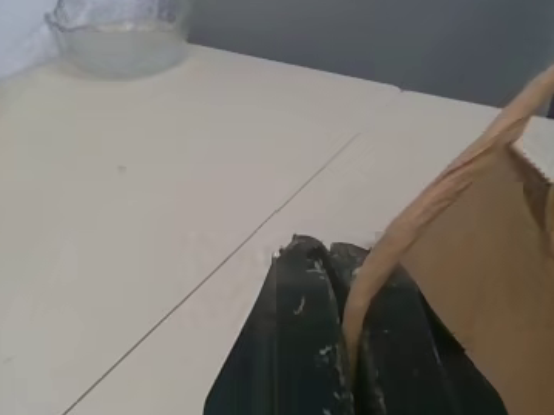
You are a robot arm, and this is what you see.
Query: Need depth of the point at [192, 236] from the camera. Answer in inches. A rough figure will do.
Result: 16
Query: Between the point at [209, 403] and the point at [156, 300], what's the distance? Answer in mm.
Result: 302
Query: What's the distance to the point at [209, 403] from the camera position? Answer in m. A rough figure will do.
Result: 0.06
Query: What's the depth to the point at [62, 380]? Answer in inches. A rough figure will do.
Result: 12
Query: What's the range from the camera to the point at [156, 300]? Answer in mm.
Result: 356
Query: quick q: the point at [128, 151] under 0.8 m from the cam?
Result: yes
